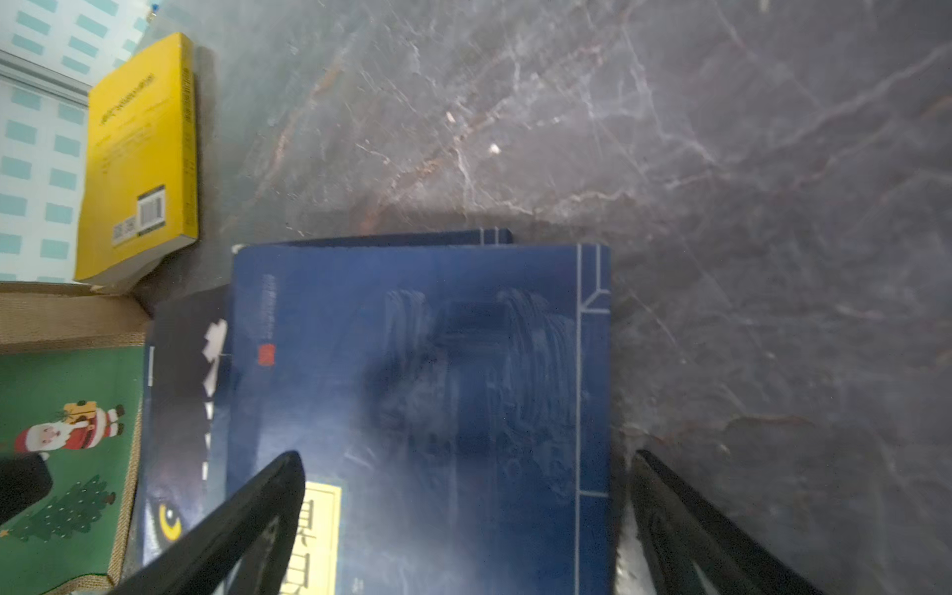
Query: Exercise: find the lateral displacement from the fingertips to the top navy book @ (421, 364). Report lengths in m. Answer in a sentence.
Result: The arm's lateral step to align the jaws with the top navy book @ (421, 364) is 0.015 m to the left.
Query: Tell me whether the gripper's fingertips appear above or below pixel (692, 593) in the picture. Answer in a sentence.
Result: The gripper's fingertips appear above pixel (692, 593) in the picture.
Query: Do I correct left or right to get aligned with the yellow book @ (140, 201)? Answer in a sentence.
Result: In the photo, the yellow book @ (140, 201) is found to the left of the gripper.
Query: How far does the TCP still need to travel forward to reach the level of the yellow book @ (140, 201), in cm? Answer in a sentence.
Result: In the pointing direction, the distance still to close between the jaws and the yellow book @ (140, 201) is 24.0 cm.
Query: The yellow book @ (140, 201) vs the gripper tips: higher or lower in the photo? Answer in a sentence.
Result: In the photo, the yellow book @ (140, 201) appears higher than the gripper tips.
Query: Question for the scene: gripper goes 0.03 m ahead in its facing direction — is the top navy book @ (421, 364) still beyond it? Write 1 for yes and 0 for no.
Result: 0
